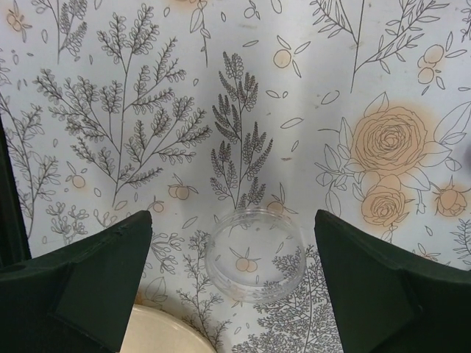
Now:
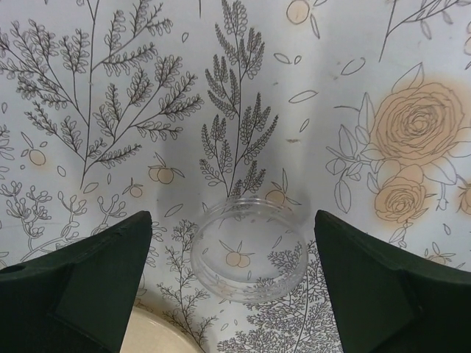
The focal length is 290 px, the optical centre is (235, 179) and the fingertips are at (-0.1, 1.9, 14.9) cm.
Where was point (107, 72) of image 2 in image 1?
[136, 111]
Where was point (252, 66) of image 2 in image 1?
[249, 101]
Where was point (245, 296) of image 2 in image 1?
[255, 298]
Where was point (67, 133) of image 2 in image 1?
[103, 161]
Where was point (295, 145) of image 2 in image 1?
[288, 162]
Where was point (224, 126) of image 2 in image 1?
[229, 149]
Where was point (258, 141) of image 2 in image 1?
[258, 161]
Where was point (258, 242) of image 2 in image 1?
[264, 248]
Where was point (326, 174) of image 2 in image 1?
[317, 186]
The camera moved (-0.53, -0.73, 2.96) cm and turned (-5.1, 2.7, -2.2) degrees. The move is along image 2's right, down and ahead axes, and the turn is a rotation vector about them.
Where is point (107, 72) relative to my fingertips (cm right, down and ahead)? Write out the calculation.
Same point in image 1: (136, 111)
Lens distortion: small
Without the rotation = (136, 111) rotated by (5.1, -2.7, 2.2) degrees = (121, 77)
Disparity in x = 121 - 107 = 14 px
Pixels from centre = 121 - 235 = -114 px
Depth = (focal length × move right - pixels from centre × move ahead) / disparity = (290 × (-0.53) - (-114) × 2.96) / 14 = (-153.7 - (-337.44)) / 14 = 183.74 / 14 = 13.1 cm
Right of the camera = (x - centre x) × depth / focal length = (107 - 235) × 13.1 / 290 = -5.8 cm
Down from the camera = (y - centre y) × depth / focal length = (72 - 179) × 13.1 / 290 = -4.8 cm
Offset = (right, down, depth) - fingertips = (-5.8, -4.8, 13.1) - (-0.1, 1.9, 14.9) = (-5.7, -6.7, -1.8) cm
If I closed now, would that point be between the fingertips? no
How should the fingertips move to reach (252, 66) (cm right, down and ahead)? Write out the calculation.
Same point in image 1: (249, 101)
Lens distortion: small
Without the rotation = (249, 101) rotated by (5.1, -2.7, 2.2) degrees = (239, 73)
Disparity in x = 239 - 252 = -13 px
Pixels from centre = 239 - 235 = 4 px
Depth = (focal length × move right - pixels from centre × move ahead) / disparity = (290 × (-0.53) - 4 × 2.96) / (-13) = (-153.7 - 11.84) / (-13) = -165.54 / (-13) = 12.7 cm
Right of the camera = (x - centre x) × depth / focal length = (252 - 235) × 12.7 / 290 = 0.7 cm
Down from the camera = (y - centre y) × depth / focal length = (66 - 179) × 12.7 / 290 = -4.9 cm
Offset = (right, down, depth) - fingertips = (0.7, -4.9, 12.7) - (-0.1, 1.9, 14.9) = (0.8, -6.8, -2.2) cm
If I closed now, would that point be between the fingertips? no
